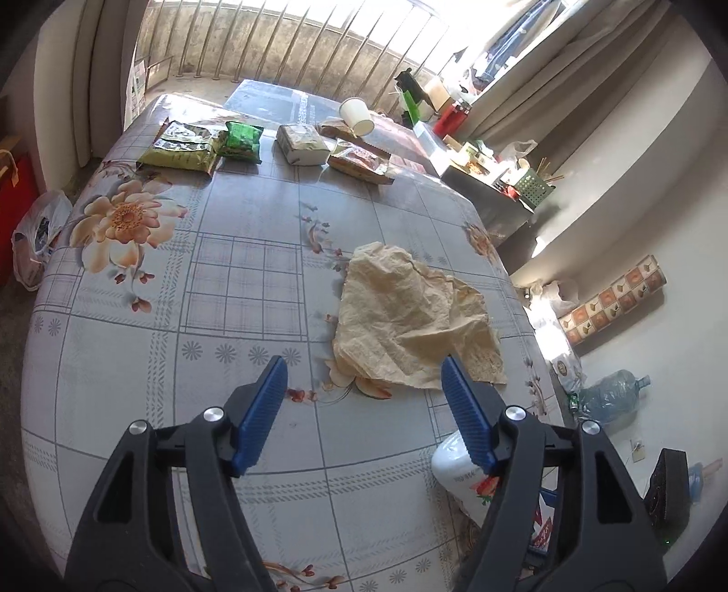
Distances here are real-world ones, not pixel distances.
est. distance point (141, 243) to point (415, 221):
33.3 centimetres
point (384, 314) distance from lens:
26.1 centimetres
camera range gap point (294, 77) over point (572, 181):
51.2 centimetres
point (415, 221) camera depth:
37.9 centimetres
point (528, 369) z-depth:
31.8 centimetres
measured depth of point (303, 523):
13.2 centimetres
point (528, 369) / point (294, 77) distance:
210.5 centimetres
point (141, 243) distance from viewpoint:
18.0 centimetres
